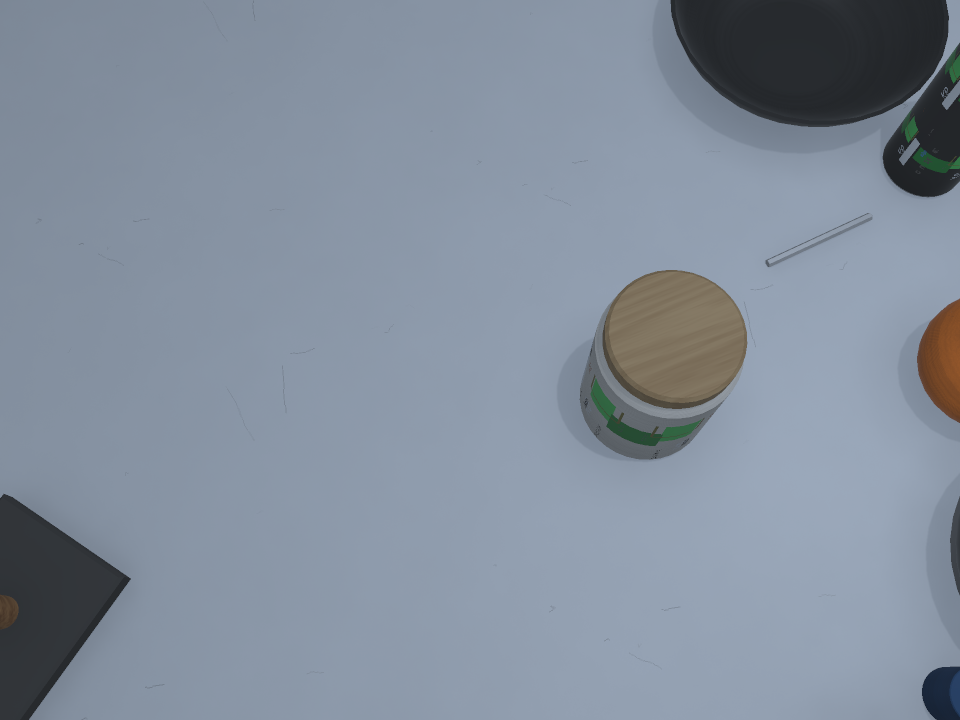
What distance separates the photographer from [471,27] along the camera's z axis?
0.69 meters

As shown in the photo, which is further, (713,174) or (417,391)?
(713,174)

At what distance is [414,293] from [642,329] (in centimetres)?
18.8

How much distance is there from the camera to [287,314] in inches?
24.31

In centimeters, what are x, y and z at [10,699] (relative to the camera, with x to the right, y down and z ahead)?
(-26.1, 18.9, 52.8)

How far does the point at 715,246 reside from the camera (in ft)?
2.07

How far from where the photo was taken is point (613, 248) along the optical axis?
630 millimetres

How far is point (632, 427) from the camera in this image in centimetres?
52.1

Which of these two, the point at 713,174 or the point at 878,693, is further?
the point at 713,174

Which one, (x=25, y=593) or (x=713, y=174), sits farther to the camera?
(x=713, y=174)

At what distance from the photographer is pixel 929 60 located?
0.63m

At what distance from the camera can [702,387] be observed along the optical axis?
0.47 meters

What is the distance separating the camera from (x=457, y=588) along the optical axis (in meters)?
0.56

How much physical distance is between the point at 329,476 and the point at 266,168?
22.2cm

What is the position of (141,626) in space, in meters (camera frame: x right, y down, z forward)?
(-0.198, 0.155, 0.554)

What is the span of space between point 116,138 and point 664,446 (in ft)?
1.41

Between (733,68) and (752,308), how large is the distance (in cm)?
18.0

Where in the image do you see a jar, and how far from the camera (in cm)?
(661, 363), 47.8 cm
